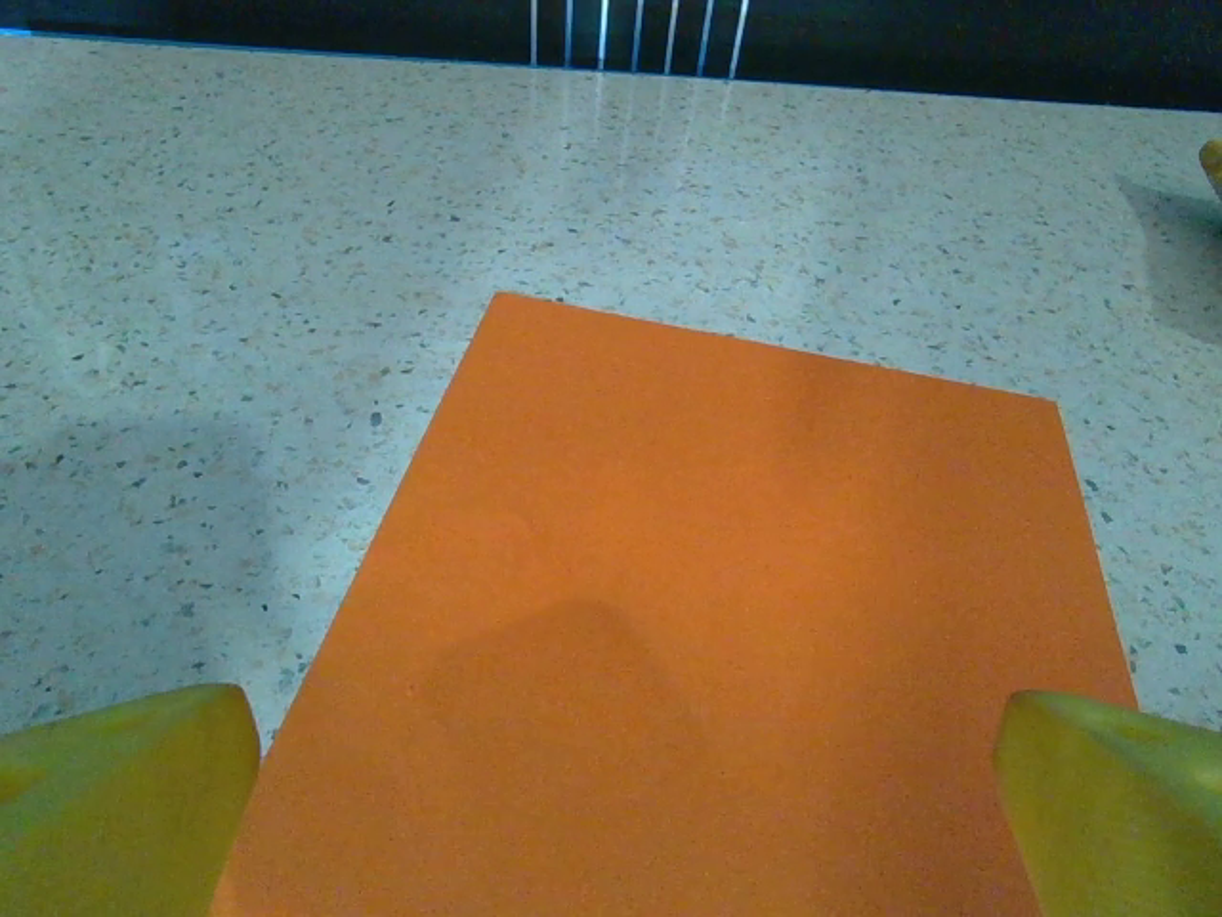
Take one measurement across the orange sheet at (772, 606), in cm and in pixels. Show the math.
Physical span ≈ 19.3 cm
Edge pixels: (342, 606), (1108, 606)
Apparent span = 1108 − 342 = 766 px
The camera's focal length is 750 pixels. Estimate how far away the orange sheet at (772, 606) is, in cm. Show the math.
Distance from the camera = focal length × physical span ÷ apparent span = 750 × 19.3 ÷ 766 = 18.9 cm
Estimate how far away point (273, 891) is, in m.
0.135
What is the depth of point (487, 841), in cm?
14.3
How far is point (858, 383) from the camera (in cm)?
24.0
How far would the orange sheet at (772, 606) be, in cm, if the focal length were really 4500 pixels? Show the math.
Distance from the camera = focal length × physical span ÷ apparent span = 4500 × 19.3 ÷ 766 = 113.4 cm
